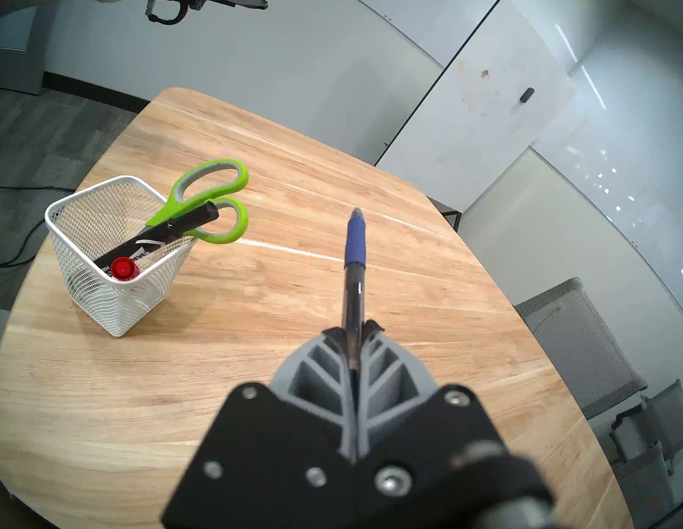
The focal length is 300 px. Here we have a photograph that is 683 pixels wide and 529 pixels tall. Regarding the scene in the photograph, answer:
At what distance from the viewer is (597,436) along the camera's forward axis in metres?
1.802

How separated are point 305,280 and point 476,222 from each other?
2941 mm

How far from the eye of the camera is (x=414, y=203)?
999 millimetres

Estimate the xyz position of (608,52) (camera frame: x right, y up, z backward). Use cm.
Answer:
(242.1, 191.7, -193.5)

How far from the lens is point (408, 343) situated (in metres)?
0.493

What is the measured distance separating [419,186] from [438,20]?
4.099 feet

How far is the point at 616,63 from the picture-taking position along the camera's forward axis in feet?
6.168

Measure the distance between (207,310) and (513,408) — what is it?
57.6cm

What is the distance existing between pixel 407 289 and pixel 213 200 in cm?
44.5

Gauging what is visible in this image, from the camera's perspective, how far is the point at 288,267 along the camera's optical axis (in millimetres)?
454

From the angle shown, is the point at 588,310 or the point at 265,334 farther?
the point at 588,310

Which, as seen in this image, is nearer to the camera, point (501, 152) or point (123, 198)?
point (123, 198)

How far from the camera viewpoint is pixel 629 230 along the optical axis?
1.830 m

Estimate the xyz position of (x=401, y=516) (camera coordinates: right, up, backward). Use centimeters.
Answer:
(0.9, -4.0, -4.1)

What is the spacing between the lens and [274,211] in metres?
0.529

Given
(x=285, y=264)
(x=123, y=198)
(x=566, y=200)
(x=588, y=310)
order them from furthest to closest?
(x=566, y=200) → (x=588, y=310) → (x=285, y=264) → (x=123, y=198)

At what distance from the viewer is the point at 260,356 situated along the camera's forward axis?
1.101 feet

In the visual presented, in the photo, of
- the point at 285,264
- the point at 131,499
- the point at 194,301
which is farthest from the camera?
the point at 285,264

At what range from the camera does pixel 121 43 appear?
140.6 centimetres

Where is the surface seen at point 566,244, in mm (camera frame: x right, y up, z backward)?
(1872, 158, -2226)

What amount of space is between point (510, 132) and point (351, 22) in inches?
60.72

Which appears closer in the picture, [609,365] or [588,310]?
[609,365]

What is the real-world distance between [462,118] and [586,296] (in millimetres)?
1684
